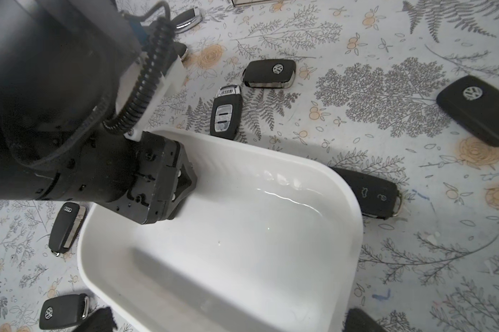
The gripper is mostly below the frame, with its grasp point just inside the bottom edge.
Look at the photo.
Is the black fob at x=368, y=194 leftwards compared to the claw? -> No.
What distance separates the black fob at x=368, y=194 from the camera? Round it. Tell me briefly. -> Depth: 0.21m.
